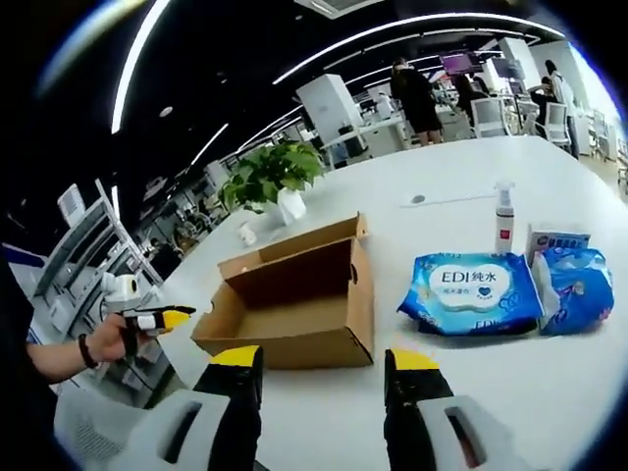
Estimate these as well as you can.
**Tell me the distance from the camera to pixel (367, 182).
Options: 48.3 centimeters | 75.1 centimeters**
75.1 centimeters

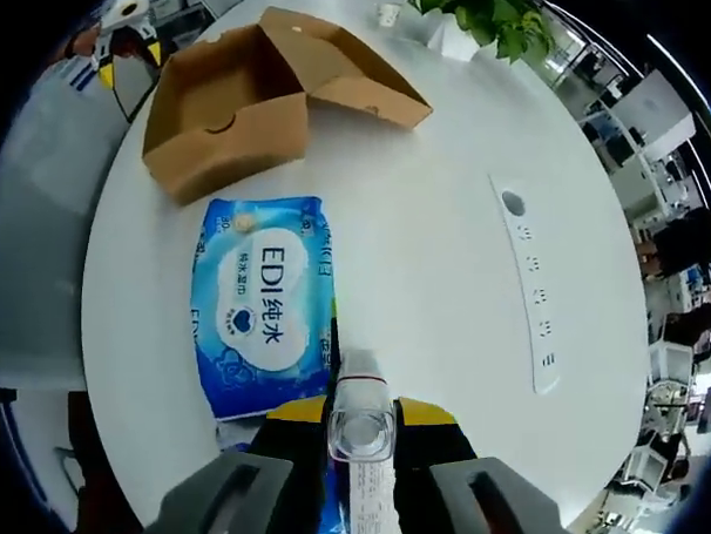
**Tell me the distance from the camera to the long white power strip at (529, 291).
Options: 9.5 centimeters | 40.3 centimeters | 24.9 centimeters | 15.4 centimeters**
24.9 centimeters

